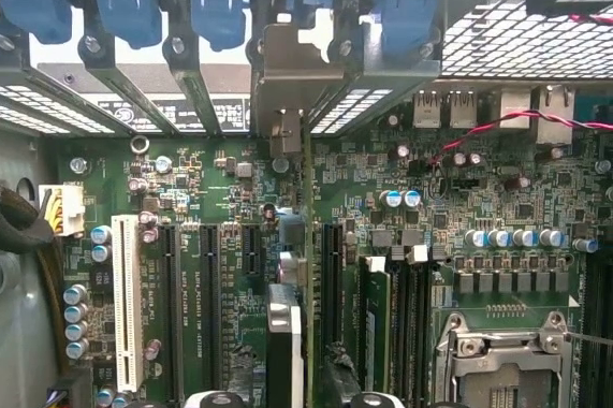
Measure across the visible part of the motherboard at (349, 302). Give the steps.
Real size ≈ 27.1 cm
Opposite edges: (65, 316), (584, 291)
Size in the image = √((584 − 65)² + (316 − 291)²) = 520 px
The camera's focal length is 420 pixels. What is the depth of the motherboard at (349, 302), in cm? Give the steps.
Distance = focal length × real size / size in the image = 420 × 27.1 / 520 = 21.9 cm
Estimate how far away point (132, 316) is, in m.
0.21
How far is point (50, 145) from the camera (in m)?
0.20
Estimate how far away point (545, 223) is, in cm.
22.2
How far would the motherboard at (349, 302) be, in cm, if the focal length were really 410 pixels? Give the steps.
Distance = focal length × real size / size in the image = 410 × 27.1 / 520 = 21.4 cm
